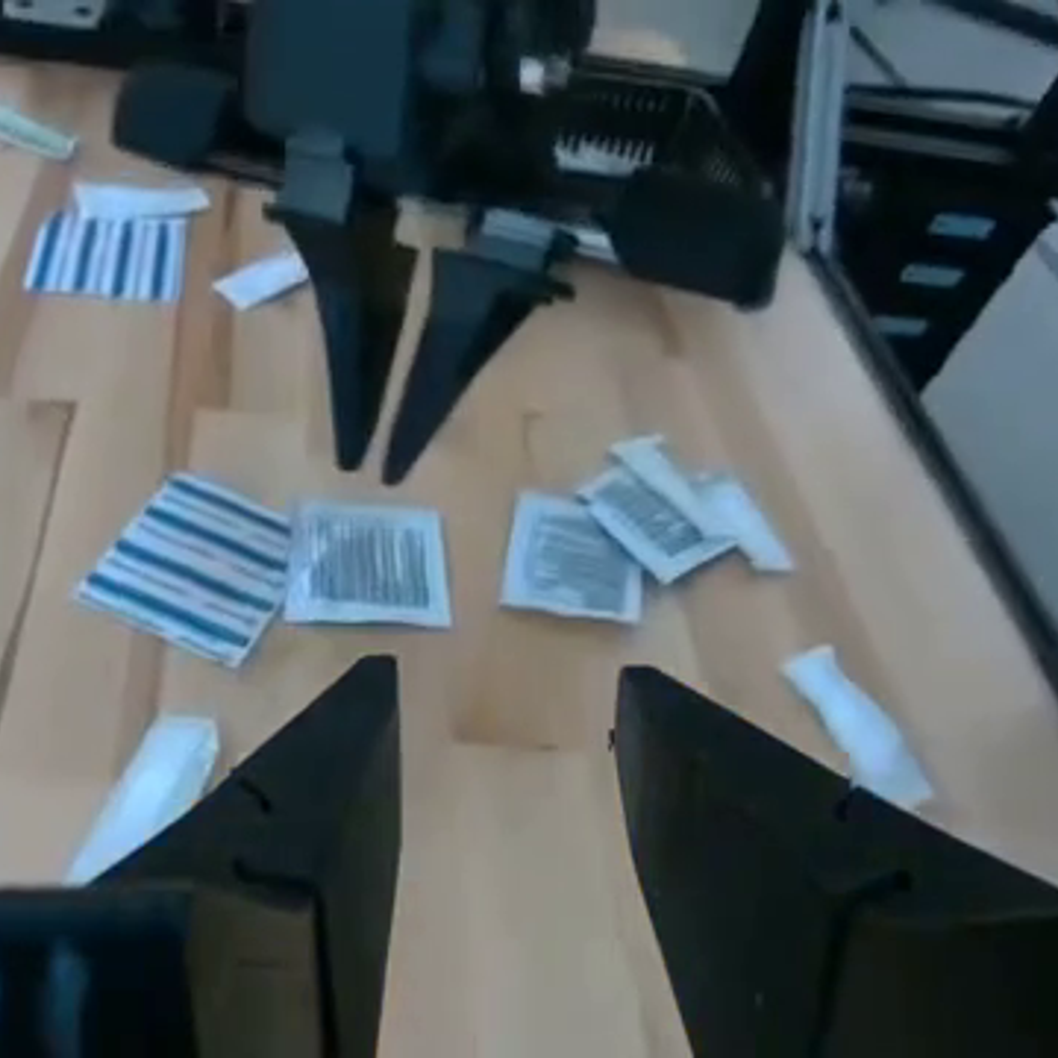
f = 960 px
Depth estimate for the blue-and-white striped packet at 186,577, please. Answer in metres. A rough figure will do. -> 0.31
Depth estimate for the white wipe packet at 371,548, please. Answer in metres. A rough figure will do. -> 0.33
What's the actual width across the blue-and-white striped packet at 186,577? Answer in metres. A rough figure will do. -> 0.06
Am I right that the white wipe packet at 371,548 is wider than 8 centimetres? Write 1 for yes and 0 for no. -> 0
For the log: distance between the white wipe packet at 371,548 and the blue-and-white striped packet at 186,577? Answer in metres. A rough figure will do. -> 0.06
